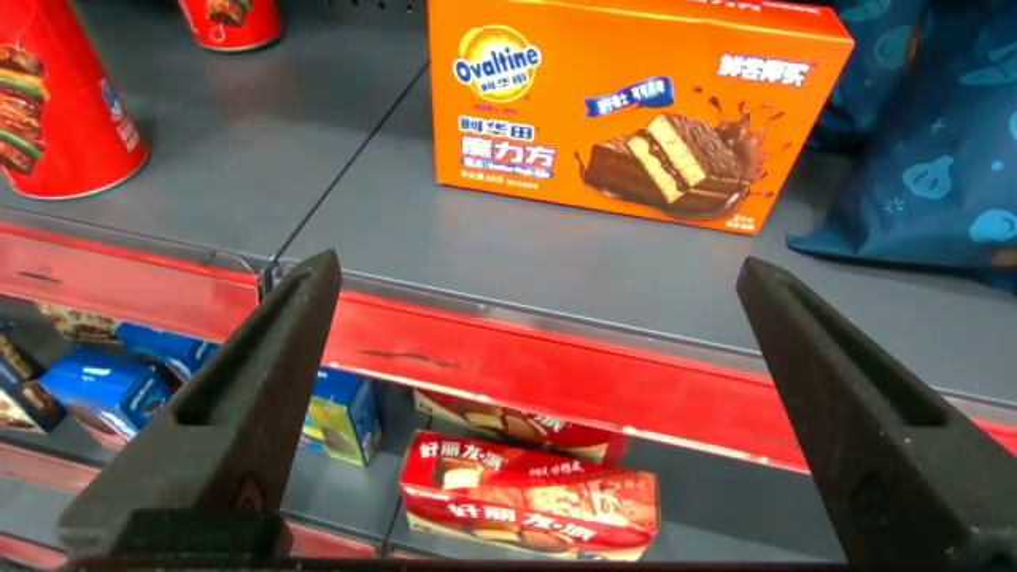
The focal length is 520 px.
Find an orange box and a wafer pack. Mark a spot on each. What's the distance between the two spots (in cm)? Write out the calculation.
Orange box: at (638, 110), depth ≈ 24.3 cm
Wafer pack: at (525, 493), depth ≈ 47.8 cm
Difference across the image ≈ 27.8 cm
Depth difference = 47.8 − 24.3 = 23.5 cm
Distance = √(difference across the image² + depth difference²) = √(27.8² + 23.5²) = 36.4 cm
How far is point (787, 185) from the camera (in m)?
0.32
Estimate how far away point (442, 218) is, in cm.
27.9
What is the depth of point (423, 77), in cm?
39.0
